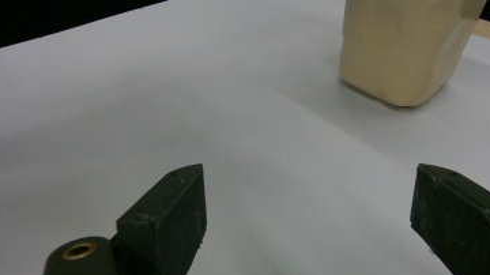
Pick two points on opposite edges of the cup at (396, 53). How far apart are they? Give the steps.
True size ~ 9.6 cm
Opposite edges: (340, 53), (462, 53)
Apparent size = 462 - 340 = 122 px
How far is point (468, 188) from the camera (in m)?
0.079
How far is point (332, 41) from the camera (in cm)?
33.1
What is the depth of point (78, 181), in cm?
20.4
